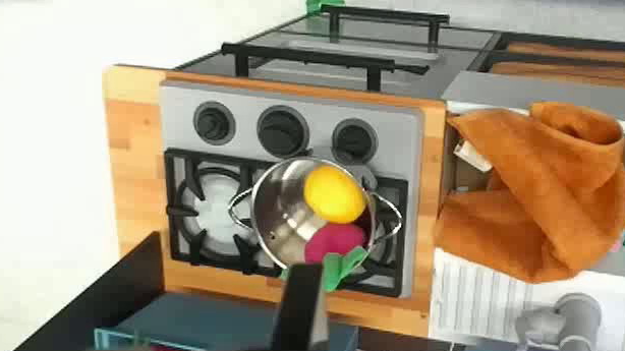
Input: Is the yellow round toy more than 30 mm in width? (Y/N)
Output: Y
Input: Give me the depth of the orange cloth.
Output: about 723 mm
